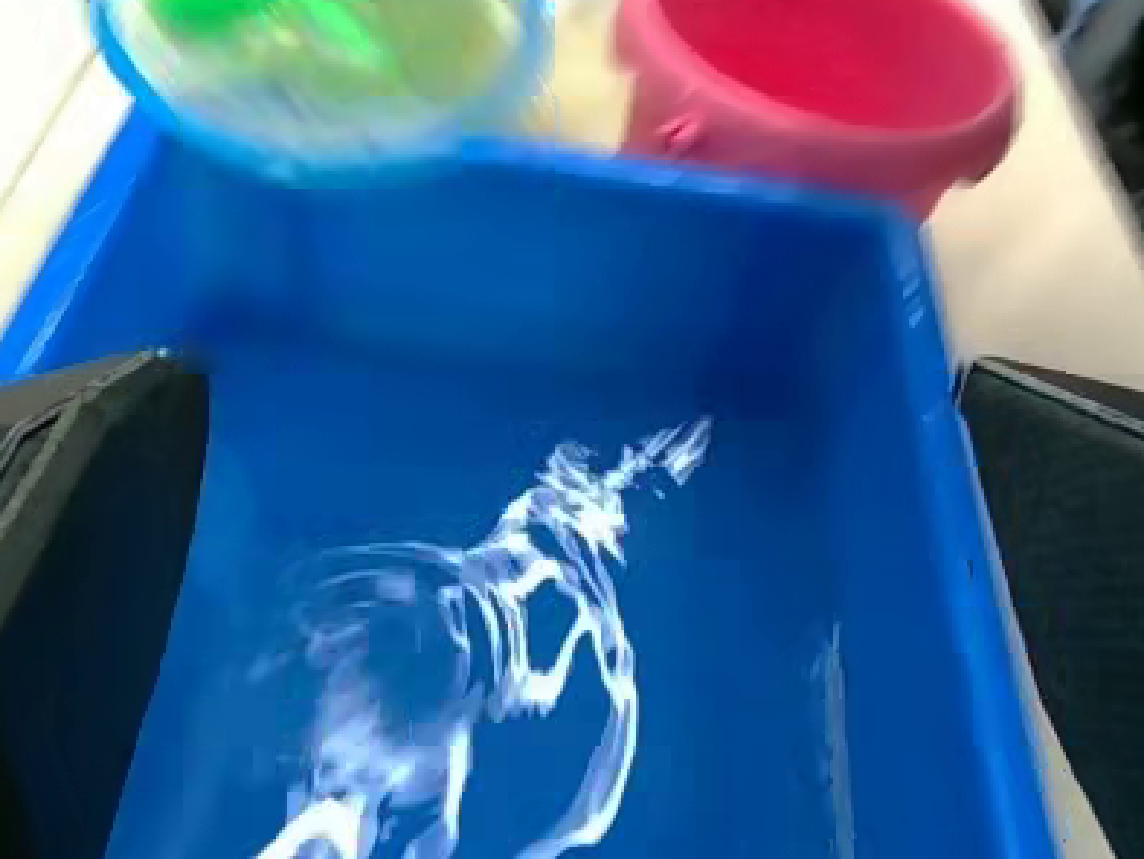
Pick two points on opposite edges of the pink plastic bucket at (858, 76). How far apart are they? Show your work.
Actual span ≈ 10.2 cm
Endpoints: (620, 19), (1015, 114)
Span in pixels = √((1015 - 620)² + (114 - 19)²) = 406 px
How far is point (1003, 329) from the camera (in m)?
0.327
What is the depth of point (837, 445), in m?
0.270
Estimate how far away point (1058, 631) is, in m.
0.084
